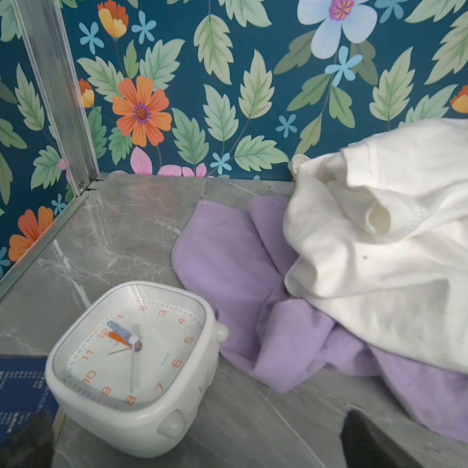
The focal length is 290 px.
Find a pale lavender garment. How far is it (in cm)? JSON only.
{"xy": [235, 256], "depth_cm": 29.6}
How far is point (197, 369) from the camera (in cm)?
16.1
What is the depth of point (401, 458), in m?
0.069
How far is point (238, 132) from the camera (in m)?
0.428
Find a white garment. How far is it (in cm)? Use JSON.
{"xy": [466, 252], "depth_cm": 16.6}
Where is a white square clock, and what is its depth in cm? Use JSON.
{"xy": [131, 362], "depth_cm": 17.3}
